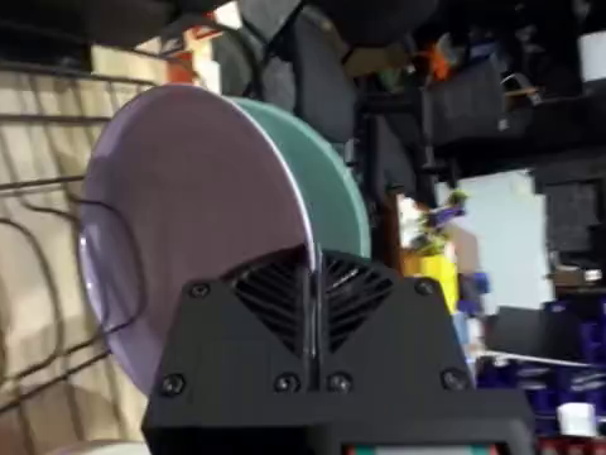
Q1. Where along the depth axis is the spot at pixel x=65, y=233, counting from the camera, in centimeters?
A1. 28.8 centimeters

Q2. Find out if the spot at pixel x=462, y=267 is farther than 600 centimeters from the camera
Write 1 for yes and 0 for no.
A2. 0

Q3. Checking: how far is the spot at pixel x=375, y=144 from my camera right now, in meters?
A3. 2.231 meters

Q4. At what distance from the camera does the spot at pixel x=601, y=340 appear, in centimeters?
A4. 350.2 centimeters

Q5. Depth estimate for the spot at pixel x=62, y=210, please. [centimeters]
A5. 28.8 centimeters

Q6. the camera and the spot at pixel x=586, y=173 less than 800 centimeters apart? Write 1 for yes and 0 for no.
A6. 1

